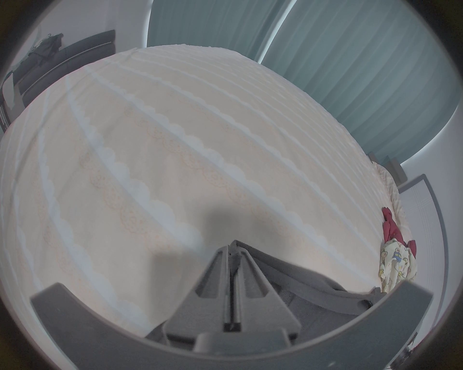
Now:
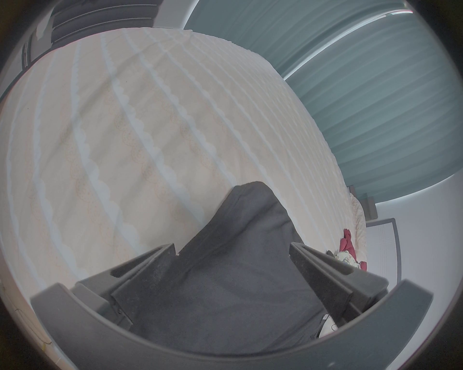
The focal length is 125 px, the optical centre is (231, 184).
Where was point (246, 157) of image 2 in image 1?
[192, 159]
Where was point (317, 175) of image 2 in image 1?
[333, 151]
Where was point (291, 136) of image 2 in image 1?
[281, 110]
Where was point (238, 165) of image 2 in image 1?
[171, 181]
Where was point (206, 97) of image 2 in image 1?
[128, 100]
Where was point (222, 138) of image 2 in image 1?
[143, 144]
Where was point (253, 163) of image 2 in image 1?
[209, 166]
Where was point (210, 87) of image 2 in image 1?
[138, 87]
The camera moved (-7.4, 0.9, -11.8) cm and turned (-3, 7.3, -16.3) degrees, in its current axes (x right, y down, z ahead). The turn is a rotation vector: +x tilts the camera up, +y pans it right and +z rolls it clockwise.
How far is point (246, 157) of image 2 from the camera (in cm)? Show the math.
Match in image 1: (192, 159)
Lens distortion: small
With the camera's turn undone = (192, 159) rotated by (3, -7.3, 16.3) degrees = (183, 138)
Parallax in x = 183 - 246 = -63 px
Pixels from centre = 183 - 231 = -48 px
Depth = (focal length × move right - pixels from centre × move ahead) / parallax = (125 × (-7.4) - (-48) × (-11.8)) / (-63) = (-925 - 566.4) / (-63) = -1491.4 / (-63) = 23.7 cm
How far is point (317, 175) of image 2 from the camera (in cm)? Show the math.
Match in image 1: (333, 151)
Lens distortion: too large to triangulate
Depth ≈ 44.0 cm
